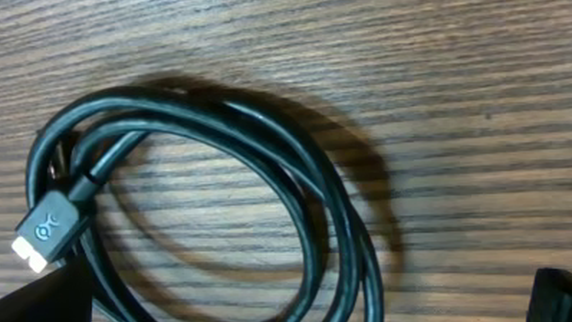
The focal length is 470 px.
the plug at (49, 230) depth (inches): 5
